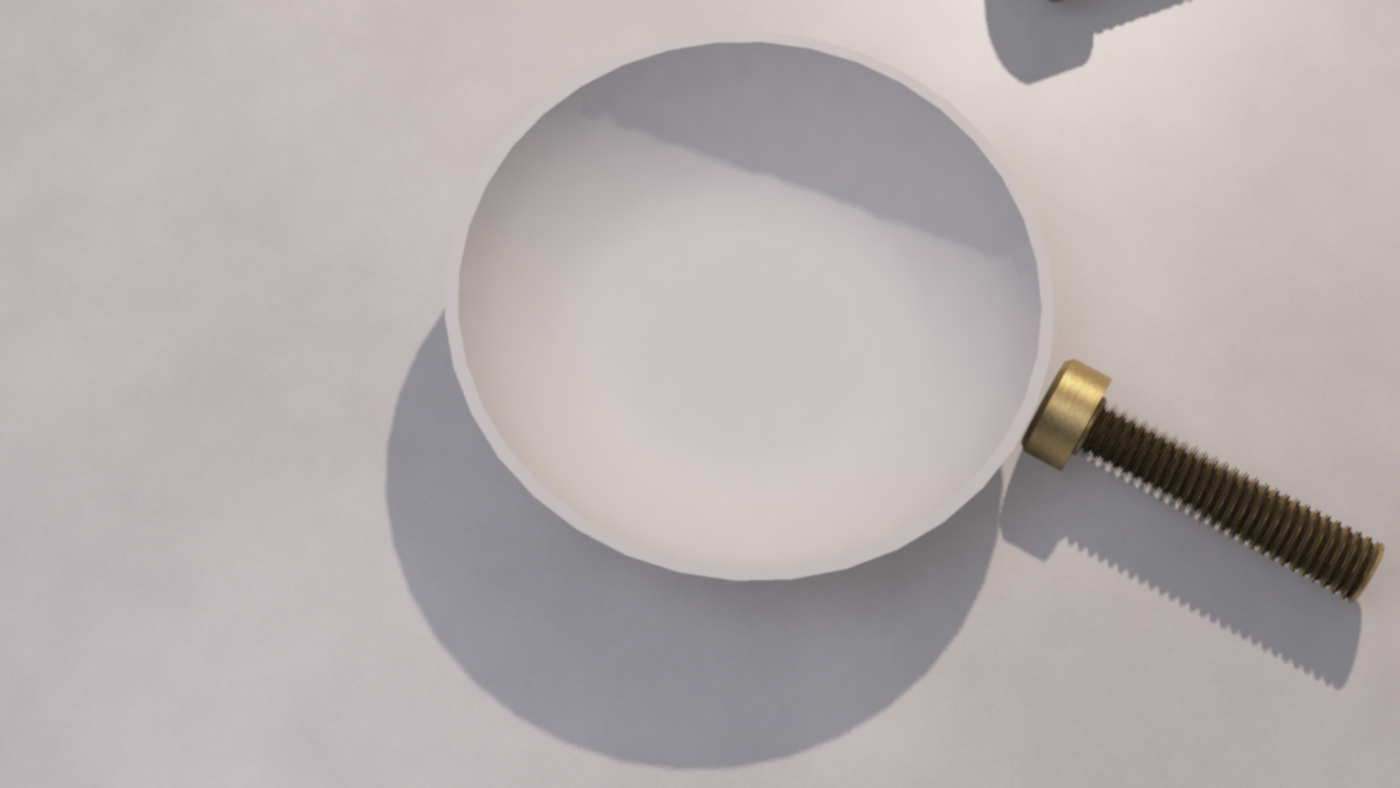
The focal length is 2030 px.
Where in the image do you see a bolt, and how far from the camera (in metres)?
(1197, 483), 0.464 metres

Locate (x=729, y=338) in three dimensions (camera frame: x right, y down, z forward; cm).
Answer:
(0.7, -1.3, 49.0)

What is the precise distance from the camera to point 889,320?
49.3 centimetres

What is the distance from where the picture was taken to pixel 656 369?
486 mm

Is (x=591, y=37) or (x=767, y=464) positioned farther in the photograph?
(x=591, y=37)

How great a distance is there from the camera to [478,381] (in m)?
0.458

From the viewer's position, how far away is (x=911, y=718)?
1.504 feet

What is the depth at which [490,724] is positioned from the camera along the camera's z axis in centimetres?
45.5

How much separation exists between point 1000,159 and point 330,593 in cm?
18.7

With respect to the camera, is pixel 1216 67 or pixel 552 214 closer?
pixel 552 214

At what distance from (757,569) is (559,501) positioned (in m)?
0.046

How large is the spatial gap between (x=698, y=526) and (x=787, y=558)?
0.081 ft

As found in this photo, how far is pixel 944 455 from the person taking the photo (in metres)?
0.466

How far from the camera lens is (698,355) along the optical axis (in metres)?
0.488

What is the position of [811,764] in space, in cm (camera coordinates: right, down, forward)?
(2.5, 8.3, 45.4)

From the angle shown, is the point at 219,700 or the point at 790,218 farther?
the point at 790,218

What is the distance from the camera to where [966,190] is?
0.488m

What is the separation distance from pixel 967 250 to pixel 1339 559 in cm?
11.2
